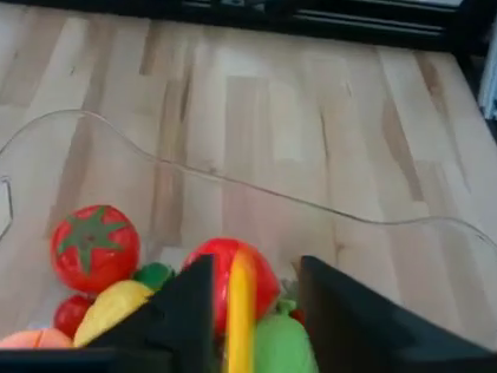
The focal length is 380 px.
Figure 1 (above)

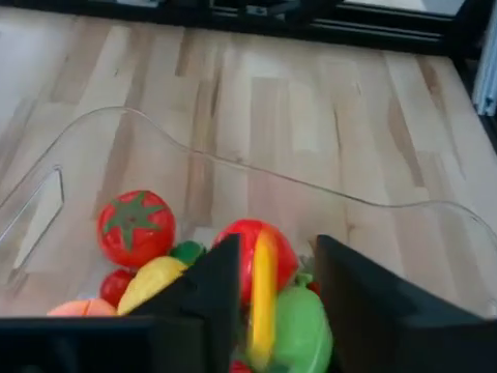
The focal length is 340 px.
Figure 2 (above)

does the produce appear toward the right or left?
left
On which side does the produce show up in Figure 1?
left
